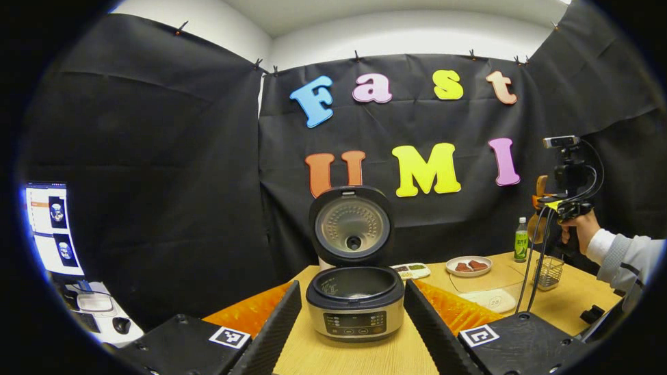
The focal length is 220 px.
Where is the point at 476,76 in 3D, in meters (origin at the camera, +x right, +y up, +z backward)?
(0.809, 0.747, -0.916)

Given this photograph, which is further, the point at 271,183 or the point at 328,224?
the point at 271,183

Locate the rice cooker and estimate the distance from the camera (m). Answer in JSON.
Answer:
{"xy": [354, 301], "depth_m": 0.359}

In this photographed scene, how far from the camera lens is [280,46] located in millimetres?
1570

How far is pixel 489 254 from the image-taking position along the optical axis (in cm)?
86.1

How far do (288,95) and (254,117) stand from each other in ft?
0.83

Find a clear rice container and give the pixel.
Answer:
[493, 291]

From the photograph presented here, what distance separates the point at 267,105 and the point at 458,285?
1345 mm

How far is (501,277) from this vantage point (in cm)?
50.1

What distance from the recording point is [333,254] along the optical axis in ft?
1.83

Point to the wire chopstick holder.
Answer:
(548, 272)

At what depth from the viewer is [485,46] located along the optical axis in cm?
90.7

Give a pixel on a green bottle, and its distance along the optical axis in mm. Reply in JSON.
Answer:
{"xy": [522, 240], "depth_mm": 573}

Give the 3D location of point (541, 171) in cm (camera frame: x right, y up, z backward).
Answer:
(108.0, 9.9, -75.6)

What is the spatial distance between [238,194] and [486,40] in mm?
1925

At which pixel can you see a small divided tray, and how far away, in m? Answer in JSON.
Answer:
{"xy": [410, 271], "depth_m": 0.749}

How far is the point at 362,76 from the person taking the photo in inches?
42.68

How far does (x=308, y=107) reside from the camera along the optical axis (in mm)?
1130

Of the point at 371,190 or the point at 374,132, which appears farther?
the point at 374,132

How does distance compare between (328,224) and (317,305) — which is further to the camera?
(328,224)

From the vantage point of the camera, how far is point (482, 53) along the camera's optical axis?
917mm

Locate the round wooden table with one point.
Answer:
(360, 360)

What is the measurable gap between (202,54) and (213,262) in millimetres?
1120
